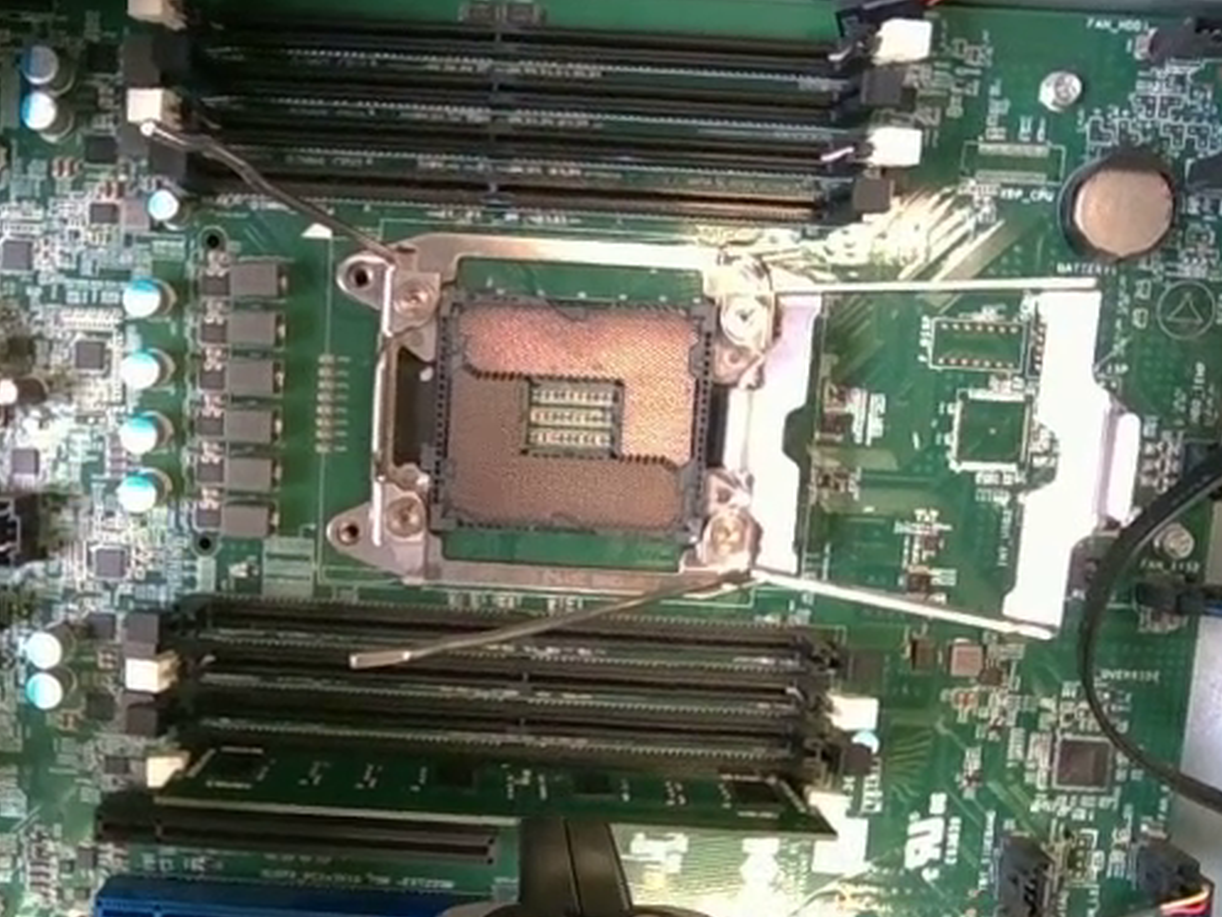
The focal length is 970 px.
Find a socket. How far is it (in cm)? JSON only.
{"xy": [556, 424], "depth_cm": 21.3}
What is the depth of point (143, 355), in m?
0.205
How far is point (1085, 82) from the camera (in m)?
0.204
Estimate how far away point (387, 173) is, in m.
0.207
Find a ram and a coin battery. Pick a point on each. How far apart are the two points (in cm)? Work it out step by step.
Ram: pixel (456, 780), depth: about 20.6 cm
Coin battery: pixel (1117, 205), depth: about 20.2 cm
Gap in the image plane: about 18.5 cm
Depth gap = 20.6 - 20.2 = 0.4 cm
Straight-line distance = sqrt(gap in the image plane^2 + depth gap^2) = sqrt(18.5^2 + 0.4^2) = 18.5 cm
